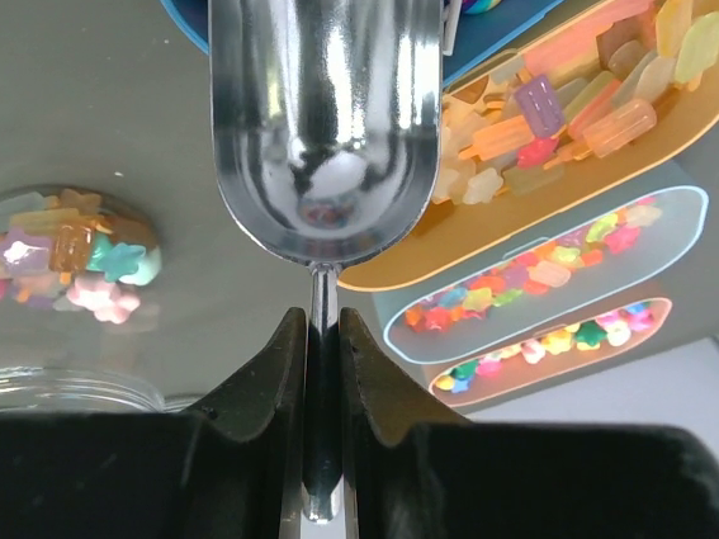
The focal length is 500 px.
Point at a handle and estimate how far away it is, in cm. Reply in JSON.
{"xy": [322, 395], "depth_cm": 11.4}
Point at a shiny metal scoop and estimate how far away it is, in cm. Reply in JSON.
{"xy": [326, 29], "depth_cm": 10.8}
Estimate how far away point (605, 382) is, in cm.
64.0
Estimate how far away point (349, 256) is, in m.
0.128
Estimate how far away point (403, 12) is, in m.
0.110
